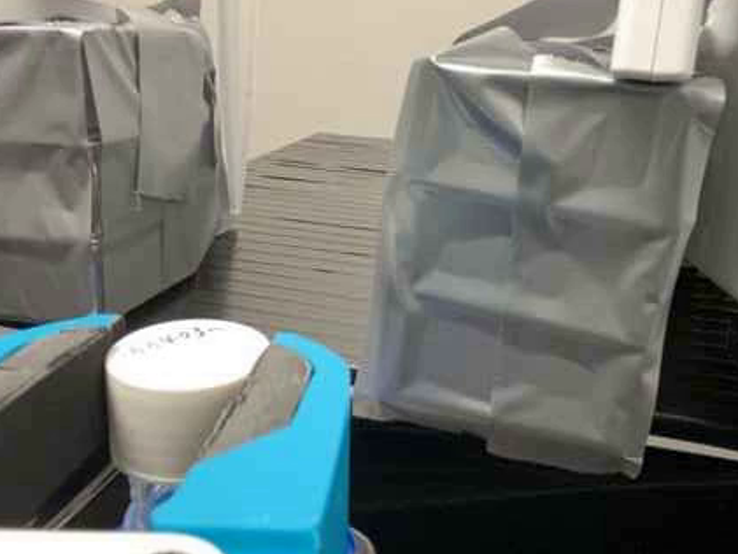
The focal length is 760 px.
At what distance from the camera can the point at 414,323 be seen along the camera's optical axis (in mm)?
241

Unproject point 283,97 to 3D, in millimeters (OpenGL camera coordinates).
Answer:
(-101, 213, -916)

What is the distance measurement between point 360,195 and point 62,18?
26.3cm

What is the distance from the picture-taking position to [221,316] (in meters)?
0.329

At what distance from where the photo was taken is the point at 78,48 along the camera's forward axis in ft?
0.903

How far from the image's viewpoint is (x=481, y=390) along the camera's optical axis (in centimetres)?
24.2

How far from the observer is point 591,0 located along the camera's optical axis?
25.5 cm

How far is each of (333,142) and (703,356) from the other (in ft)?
1.772

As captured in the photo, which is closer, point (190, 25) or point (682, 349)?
point (682, 349)

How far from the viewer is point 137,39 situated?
1.014ft

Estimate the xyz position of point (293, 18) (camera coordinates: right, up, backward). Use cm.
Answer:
(-8.5, 29.5, -88.6)

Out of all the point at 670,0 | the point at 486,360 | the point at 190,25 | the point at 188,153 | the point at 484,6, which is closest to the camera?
the point at 670,0

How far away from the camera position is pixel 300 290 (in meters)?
0.366

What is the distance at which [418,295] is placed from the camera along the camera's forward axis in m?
0.237

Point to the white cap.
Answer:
(186, 362)

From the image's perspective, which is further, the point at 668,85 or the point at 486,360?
the point at 486,360

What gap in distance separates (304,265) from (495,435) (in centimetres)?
17.9

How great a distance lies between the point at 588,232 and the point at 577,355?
0.128ft
